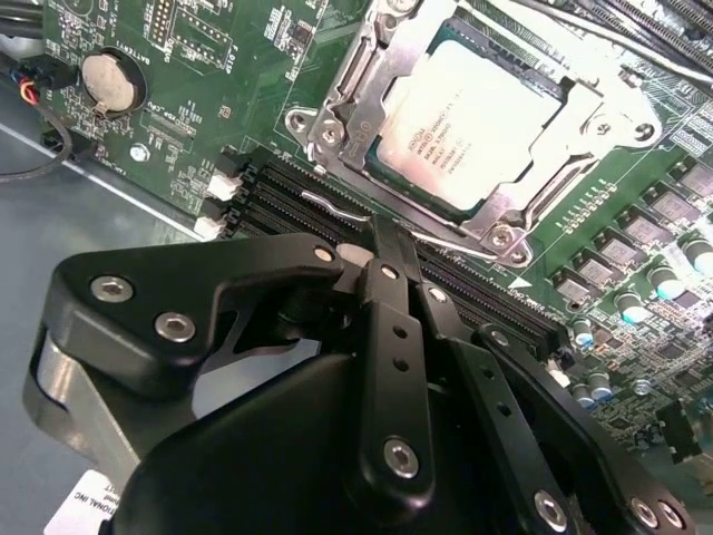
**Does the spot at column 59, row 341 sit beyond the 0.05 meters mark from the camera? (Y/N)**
Y

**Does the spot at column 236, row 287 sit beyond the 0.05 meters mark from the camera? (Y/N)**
Y

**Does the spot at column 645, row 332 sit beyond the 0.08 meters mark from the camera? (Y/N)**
Y

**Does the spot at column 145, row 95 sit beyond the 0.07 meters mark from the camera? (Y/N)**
Y

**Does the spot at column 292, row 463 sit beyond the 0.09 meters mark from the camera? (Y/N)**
N

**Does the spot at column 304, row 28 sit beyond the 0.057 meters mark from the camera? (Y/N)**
Y

